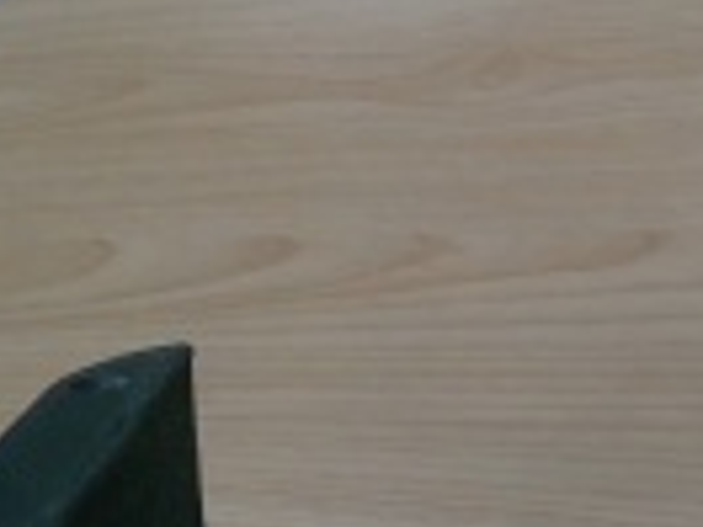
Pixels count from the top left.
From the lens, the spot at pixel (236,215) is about 28.4 cm away.
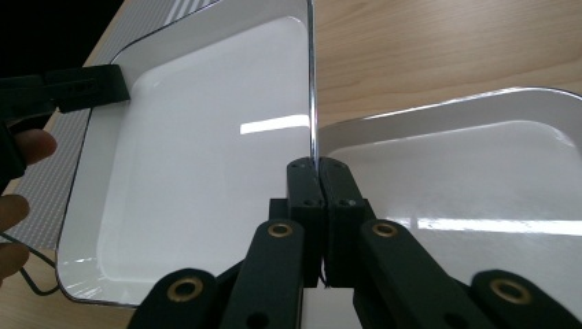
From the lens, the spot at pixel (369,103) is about 21.6 cm away.
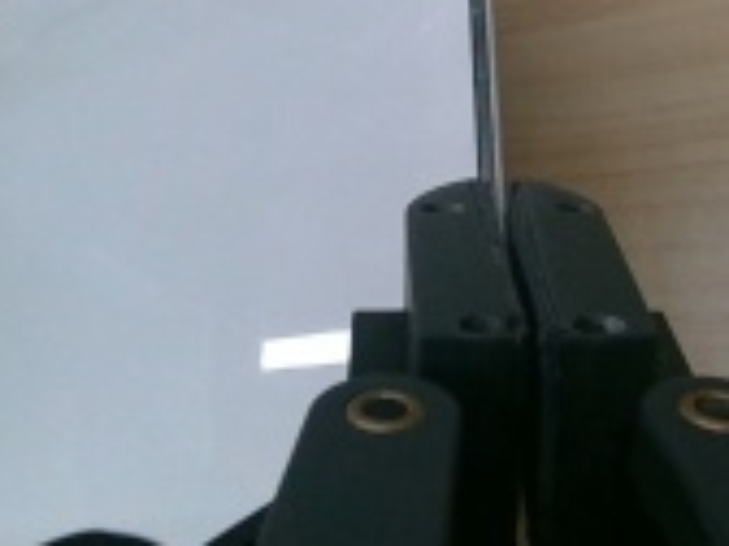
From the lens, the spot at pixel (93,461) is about 16.3 cm away.
